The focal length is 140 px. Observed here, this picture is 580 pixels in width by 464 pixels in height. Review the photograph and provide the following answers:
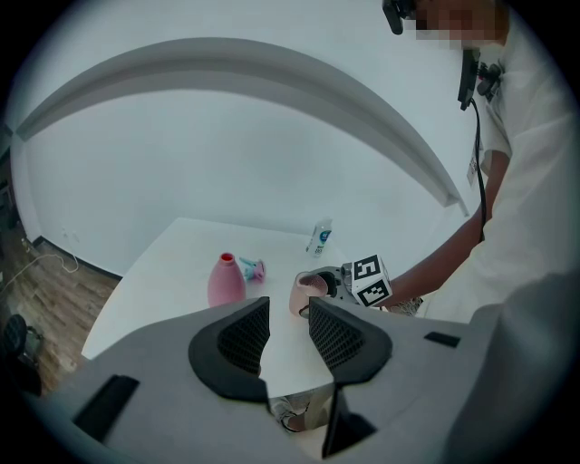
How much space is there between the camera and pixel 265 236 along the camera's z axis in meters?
0.616

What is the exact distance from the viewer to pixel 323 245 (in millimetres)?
553

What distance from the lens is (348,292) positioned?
0.251 m

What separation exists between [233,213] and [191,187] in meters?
0.240

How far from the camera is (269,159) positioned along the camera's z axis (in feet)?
1.871

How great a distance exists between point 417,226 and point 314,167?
1.164 meters

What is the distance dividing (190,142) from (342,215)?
33.90 inches

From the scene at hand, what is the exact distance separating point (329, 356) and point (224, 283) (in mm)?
218

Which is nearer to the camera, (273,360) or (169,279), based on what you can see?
(273,360)

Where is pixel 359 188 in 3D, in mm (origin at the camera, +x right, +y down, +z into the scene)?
(391, -258, 722)

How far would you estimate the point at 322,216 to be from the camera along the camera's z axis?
759 mm

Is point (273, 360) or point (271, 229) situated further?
point (271, 229)

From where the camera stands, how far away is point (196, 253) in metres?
0.401

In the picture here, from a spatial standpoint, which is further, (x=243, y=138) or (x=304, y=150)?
(x=304, y=150)

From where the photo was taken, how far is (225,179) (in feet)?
1.869

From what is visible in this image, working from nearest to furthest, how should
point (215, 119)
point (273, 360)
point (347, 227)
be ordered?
1. point (273, 360)
2. point (215, 119)
3. point (347, 227)

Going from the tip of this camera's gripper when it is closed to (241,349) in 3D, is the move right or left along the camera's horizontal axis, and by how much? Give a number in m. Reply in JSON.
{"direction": "left", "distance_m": 0.041}

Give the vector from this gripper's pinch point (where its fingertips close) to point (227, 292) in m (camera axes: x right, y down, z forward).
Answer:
(-0.129, 0.061, 0.128)

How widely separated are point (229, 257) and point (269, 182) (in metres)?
0.474

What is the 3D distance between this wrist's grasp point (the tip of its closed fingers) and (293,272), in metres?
0.365

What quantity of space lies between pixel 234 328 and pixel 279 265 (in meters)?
0.410

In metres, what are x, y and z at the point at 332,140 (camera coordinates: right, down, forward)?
(0.197, -0.448, 0.573)

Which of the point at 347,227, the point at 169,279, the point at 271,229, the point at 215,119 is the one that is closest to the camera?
the point at 169,279

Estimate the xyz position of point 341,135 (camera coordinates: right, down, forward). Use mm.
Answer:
(245, -478, 568)

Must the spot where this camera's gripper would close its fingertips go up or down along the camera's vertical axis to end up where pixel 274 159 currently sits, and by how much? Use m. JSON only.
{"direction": "up", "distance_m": 0.387}

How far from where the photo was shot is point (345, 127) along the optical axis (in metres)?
0.552

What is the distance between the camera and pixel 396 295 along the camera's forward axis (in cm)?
24.6
